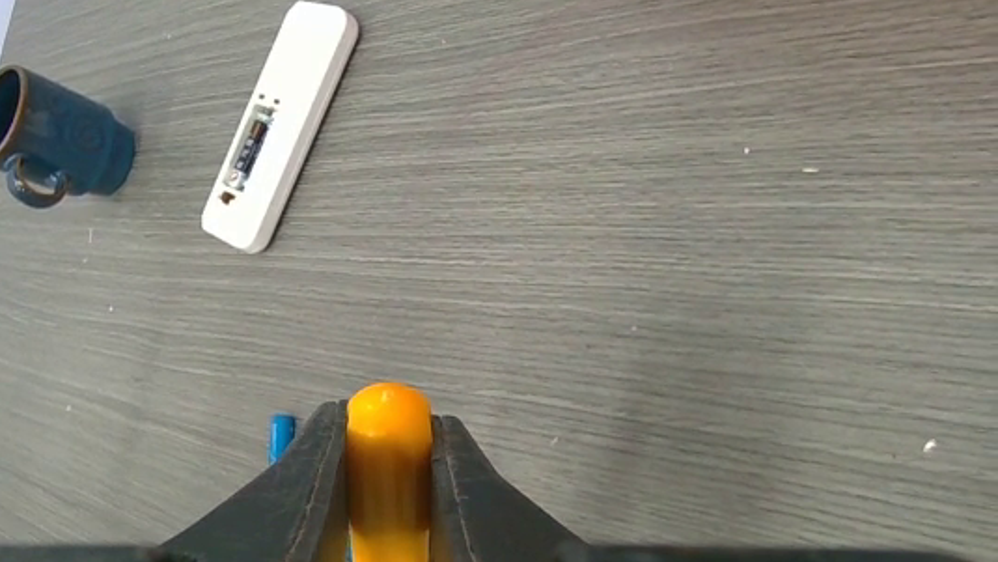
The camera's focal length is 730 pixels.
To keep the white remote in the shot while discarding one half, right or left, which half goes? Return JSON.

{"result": "right"}

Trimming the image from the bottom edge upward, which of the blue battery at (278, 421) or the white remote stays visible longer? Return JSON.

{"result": "the white remote"}

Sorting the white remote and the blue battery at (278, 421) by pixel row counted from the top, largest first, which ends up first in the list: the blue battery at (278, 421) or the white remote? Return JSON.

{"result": "the blue battery"}

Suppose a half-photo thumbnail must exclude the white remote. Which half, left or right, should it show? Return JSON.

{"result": "right"}

